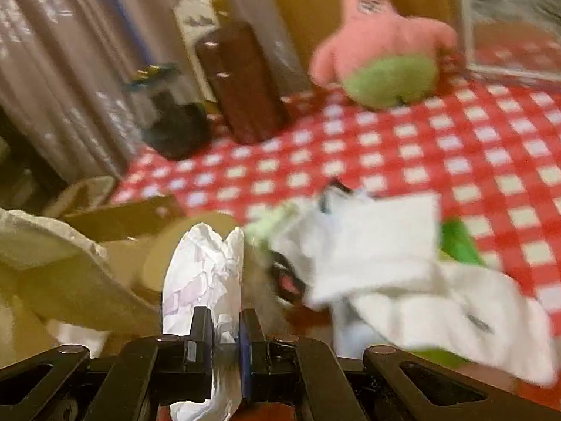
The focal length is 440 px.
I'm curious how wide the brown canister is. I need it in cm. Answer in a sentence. A grasp on the brown canister requires a jaw opening of about 10.1 centimetres.
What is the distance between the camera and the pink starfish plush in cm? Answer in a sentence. The pink starfish plush appears at a camera distance of 59.3 centimetres.
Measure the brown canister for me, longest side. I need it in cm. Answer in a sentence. The real-world length of the brown canister comes to approximately 20.7 centimetres.
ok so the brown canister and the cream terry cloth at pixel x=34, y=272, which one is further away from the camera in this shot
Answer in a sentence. Checking the brown canister against the cream terry cloth at pixel x=34, y=272, the farther from the camera turns out to be the brown canister.
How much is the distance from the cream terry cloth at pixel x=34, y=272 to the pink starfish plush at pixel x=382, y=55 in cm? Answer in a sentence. The real-world distance between the cream terry cloth at pixel x=34, y=272 and the pink starfish plush at pixel x=382, y=55 is approximately 55.7 centimetres.
